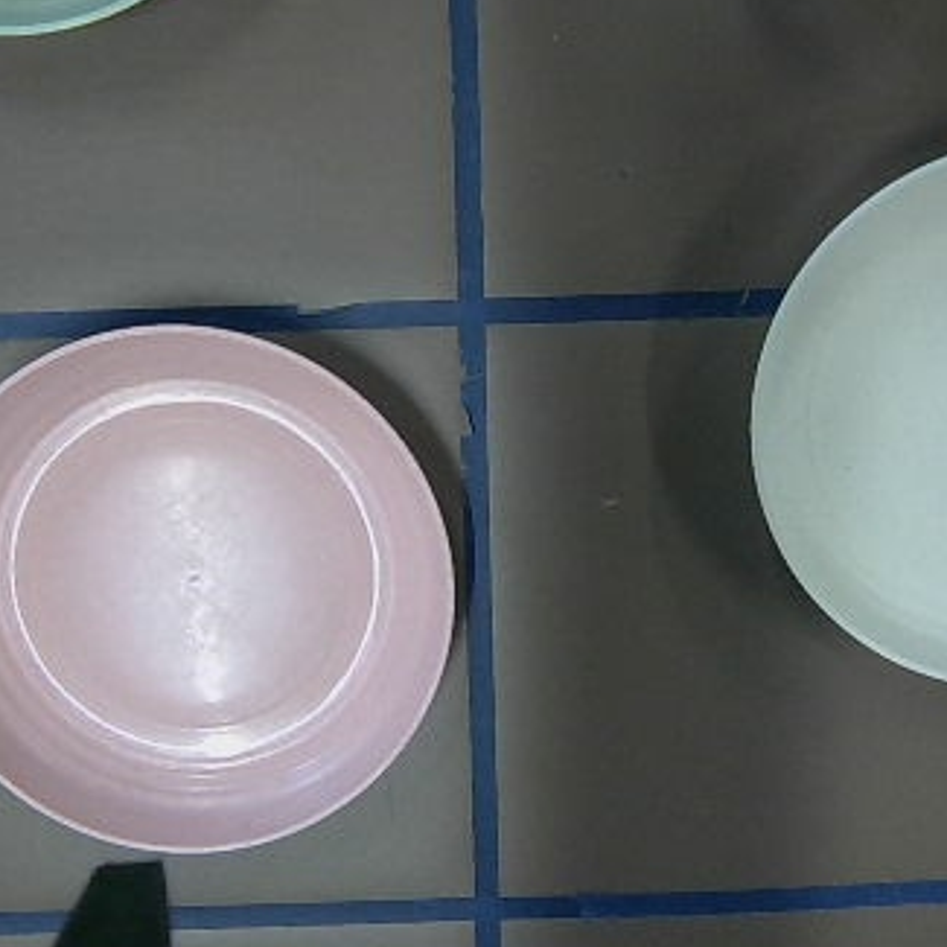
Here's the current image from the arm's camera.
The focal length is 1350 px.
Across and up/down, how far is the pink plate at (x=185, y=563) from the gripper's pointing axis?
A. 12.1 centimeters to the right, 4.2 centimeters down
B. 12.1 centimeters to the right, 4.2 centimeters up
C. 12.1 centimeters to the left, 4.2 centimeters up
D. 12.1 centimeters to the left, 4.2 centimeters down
D. 12.1 centimeters to the left, 4.2 centimeters down
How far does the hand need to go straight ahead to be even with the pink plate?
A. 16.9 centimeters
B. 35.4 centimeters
B. 35.4 centimeters
